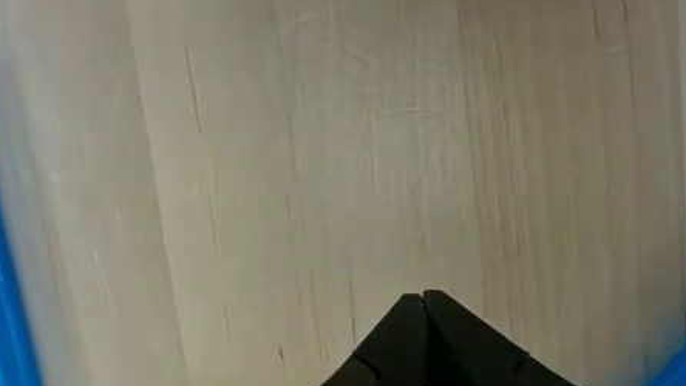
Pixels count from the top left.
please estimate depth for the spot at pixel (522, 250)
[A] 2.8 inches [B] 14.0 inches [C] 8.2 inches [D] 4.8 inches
[D]
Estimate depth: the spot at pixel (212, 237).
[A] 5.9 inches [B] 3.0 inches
[A]
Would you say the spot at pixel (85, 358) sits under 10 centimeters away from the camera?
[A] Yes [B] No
[B]
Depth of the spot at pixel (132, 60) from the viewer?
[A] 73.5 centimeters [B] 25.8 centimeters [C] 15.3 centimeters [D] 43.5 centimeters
[C]
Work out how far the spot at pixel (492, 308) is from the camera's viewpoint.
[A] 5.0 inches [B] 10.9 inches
[A]
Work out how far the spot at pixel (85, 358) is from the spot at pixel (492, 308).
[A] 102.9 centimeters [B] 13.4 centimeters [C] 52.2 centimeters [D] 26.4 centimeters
[B]
